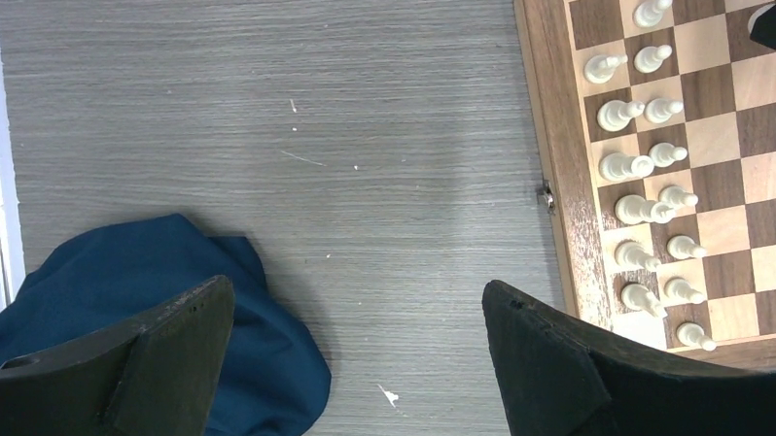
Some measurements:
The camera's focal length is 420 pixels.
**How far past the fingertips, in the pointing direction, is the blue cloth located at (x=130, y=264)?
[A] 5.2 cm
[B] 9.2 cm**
[B] 9.2 cm

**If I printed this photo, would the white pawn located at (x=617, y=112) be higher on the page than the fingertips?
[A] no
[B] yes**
[B] yes

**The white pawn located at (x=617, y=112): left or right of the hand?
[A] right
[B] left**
[A] right

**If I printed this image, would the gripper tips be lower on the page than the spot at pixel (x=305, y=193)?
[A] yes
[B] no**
[A] yes

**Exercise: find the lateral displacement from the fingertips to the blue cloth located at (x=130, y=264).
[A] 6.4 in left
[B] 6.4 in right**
[A] 6.4 in left

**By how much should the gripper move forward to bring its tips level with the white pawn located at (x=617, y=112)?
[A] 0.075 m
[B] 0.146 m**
[B] 0.146 m

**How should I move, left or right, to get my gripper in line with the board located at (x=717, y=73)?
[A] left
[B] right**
[B] right

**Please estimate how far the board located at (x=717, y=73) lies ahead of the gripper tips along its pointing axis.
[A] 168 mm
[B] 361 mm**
[A] 168 mm

